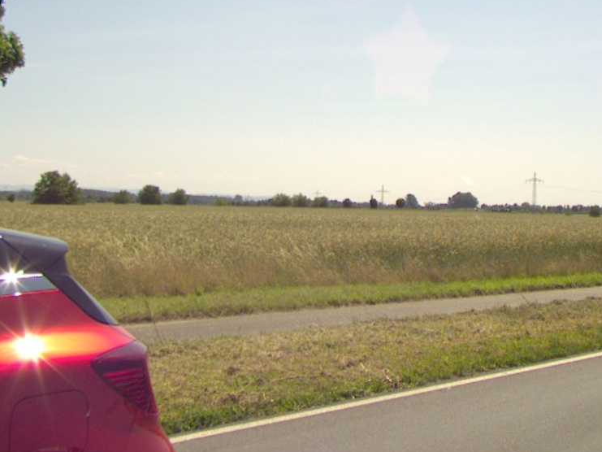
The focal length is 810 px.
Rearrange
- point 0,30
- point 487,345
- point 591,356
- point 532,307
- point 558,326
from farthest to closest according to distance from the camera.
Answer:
point 532,307 > point 0,30 > point 558,326 > point 487,345 > point 591,356

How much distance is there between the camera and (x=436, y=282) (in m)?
21.1

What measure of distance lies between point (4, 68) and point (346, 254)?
32.3ft

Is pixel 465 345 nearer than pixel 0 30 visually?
Yes

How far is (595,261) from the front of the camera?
2595cm

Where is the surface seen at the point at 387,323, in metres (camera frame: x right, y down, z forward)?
(1.31, 1.42, 12.20)

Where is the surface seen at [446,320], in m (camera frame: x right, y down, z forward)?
(2.30, 1.44, 12.73)

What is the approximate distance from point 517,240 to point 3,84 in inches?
634

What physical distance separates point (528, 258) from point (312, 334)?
47.7ft

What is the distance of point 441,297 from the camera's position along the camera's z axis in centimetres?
1798

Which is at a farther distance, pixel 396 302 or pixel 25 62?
pixel 396 302

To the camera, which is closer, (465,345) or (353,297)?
(465,345)

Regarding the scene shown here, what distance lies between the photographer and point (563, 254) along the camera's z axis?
25564 millimetres

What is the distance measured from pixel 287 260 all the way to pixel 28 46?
7693mm

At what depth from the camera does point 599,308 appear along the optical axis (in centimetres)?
1484

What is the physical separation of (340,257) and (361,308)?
15.9 ft

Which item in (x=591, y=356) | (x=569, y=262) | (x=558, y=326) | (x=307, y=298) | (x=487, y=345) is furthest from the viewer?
(x=569, y=262)

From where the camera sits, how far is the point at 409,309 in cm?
1538

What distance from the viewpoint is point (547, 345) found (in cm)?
979

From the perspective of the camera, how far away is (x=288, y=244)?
20.7 meters

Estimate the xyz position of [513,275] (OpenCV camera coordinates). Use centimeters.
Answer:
(602, 134, 2273)

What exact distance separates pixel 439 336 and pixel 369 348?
5.57 ft

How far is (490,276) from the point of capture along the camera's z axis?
2203 cm
